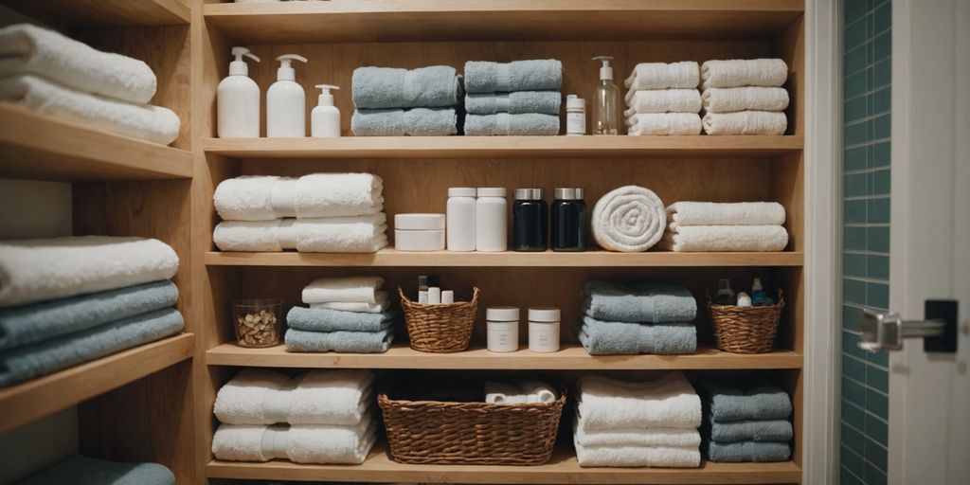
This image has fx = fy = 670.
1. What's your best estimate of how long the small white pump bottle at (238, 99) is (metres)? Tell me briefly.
around 0.20 m
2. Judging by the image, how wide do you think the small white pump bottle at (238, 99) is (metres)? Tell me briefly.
roughly 0.09 m
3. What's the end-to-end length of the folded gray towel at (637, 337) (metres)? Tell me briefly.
Roughly 0.26 m at its longest.
